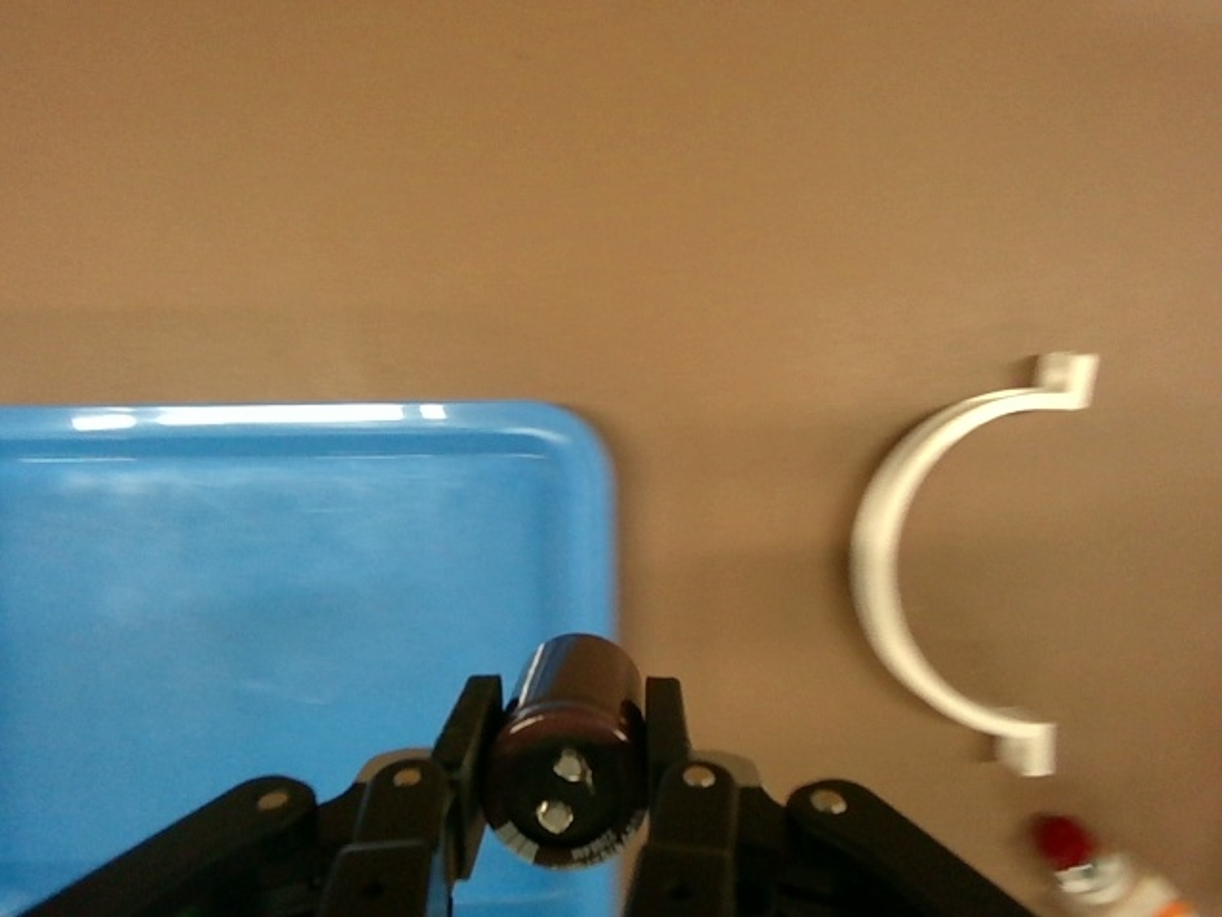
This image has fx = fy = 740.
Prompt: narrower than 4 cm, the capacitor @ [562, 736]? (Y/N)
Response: Y

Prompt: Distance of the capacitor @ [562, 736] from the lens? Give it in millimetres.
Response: I'd say 129 mm.

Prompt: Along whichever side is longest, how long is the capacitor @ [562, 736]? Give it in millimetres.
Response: I'd guess 48 mm.

